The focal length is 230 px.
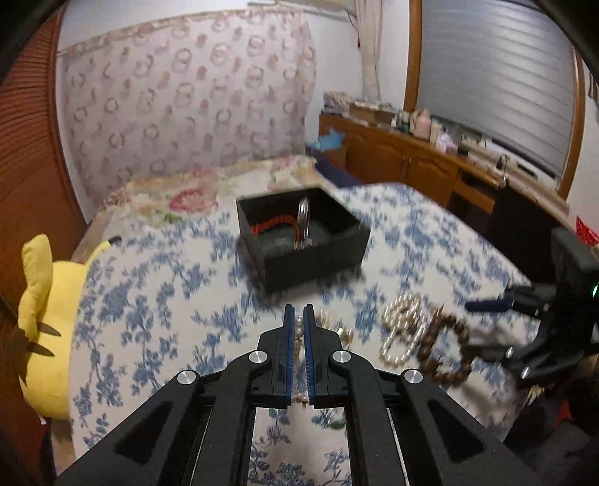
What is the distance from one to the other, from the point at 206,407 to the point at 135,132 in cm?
212.5

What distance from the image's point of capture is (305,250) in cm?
22.9

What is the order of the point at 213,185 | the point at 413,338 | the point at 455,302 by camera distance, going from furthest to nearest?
the point at 213,185 > the point at 455,302 > the point at 413,338

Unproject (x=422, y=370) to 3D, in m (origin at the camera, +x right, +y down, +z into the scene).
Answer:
(0.115, 0.108, 0.173)

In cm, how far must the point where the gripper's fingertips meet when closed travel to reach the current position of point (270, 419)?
10.2

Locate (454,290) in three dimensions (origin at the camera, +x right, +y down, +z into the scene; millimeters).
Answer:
(211, 49, 260)

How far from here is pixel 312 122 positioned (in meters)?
2.070

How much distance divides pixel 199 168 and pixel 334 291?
2.027 meters

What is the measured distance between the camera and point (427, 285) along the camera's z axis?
0.266 m

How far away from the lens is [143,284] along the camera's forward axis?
0.247m

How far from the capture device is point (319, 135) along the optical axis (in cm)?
218.0

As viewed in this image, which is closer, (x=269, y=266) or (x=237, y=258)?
(x=269, y=266)

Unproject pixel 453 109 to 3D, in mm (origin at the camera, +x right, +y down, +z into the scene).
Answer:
(1215, -1138, 1233)

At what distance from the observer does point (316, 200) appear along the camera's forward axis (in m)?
0.343

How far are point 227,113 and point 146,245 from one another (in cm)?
186.4

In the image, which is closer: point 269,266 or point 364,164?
point 269,266

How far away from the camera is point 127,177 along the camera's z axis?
1527 millimetres

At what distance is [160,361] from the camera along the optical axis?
176mm

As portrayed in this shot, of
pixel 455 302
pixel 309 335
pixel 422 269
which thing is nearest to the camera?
pixel 309 335

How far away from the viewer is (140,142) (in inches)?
55.86

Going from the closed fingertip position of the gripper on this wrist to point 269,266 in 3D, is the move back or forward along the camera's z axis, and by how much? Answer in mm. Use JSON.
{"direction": "forward", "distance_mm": 93}

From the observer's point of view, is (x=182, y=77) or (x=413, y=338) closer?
(x=413, y=338)

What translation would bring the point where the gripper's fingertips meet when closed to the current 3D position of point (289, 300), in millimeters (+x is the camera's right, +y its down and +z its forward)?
(-10, 15, 116)

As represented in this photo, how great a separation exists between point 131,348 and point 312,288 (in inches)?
8.49

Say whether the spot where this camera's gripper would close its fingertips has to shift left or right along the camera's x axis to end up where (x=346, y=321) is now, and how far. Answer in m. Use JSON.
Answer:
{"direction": "right", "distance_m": 0.048}

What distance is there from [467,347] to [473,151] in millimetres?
1763

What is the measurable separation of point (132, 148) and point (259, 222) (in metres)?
1.923
